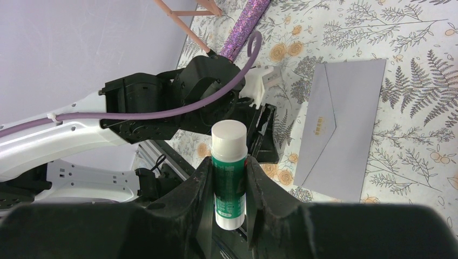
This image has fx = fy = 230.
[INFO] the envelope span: 22 centimeters
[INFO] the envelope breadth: 11 centimeters
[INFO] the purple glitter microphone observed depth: 51 centimeters
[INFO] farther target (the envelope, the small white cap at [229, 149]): the envelope
